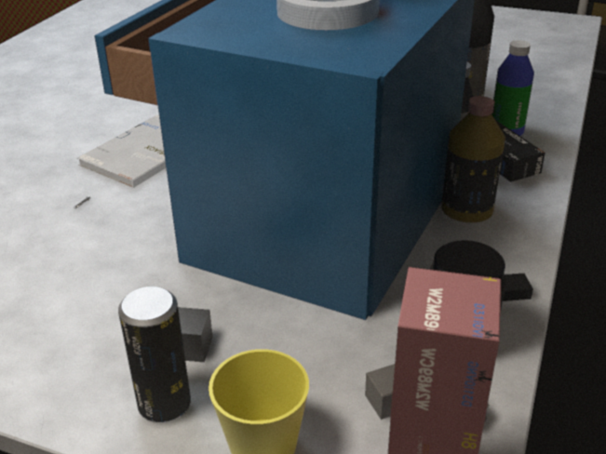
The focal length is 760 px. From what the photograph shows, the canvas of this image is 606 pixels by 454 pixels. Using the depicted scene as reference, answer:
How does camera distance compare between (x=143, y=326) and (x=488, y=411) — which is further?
(x=488, y=411)

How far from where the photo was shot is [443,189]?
1.02 metres

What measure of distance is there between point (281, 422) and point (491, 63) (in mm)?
1005

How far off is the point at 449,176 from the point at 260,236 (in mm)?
286

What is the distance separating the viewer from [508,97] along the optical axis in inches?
45.70

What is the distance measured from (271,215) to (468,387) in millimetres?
351

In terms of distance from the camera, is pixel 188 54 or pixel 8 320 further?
pixel 8 320

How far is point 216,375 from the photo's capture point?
0.67 m

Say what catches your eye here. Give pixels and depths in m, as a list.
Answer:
- bottle [473, 164]: 0.956 m
- block [195, 333]: 0.779 m

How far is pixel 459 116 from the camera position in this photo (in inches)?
40.10

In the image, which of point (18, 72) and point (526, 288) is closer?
point (526, 288)

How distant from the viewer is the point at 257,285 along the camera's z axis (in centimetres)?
90.0

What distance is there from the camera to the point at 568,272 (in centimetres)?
229.0

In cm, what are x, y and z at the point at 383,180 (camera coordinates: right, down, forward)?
(8.1, -4.8, 76.6)

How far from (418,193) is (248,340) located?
0.27m

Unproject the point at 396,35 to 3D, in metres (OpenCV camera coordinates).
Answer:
(0.095, -0.195, 0.771)

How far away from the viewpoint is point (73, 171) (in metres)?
1.13

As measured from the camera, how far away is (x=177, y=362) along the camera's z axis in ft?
2.29
